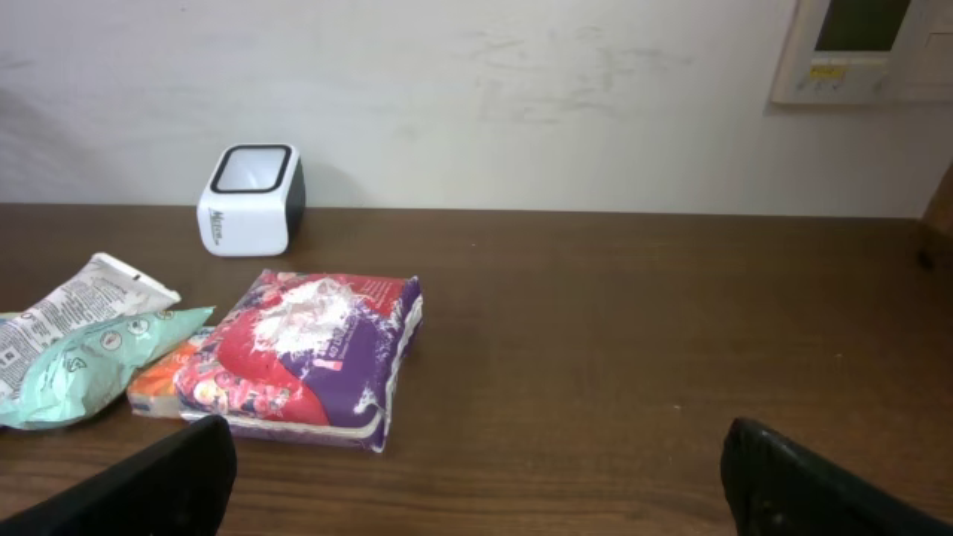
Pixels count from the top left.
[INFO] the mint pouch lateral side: left
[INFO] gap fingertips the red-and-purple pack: 20.9 cm
